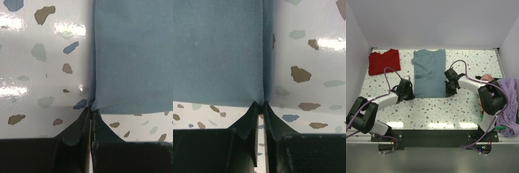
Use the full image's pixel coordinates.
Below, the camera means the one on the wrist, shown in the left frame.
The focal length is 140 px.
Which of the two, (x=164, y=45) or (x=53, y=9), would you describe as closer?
(x=53, y=9)

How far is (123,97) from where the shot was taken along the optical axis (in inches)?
5.98

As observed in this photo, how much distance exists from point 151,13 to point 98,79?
0.287 ft

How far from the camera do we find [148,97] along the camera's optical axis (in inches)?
6.29

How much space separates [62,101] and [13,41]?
0.066m

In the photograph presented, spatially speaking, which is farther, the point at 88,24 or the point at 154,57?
the point at 154,57

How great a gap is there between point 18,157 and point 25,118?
11.5 cm

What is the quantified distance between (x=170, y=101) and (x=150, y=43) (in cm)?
8.0

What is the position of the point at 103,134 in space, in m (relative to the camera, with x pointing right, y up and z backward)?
(0.010, -0.027, -0.080)

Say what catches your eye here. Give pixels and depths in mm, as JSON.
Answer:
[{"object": "cloth", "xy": [151, 54], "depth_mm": 148}]

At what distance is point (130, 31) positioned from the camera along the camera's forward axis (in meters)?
0.137

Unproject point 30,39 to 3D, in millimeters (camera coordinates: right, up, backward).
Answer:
(-46, 40, -122)

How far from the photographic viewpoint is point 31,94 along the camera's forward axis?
5.25 inches

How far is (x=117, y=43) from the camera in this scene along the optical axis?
0.453 ft

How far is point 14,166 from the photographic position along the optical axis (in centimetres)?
3.1

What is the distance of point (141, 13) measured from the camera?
13.6cm

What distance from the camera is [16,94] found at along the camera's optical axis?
131 mm
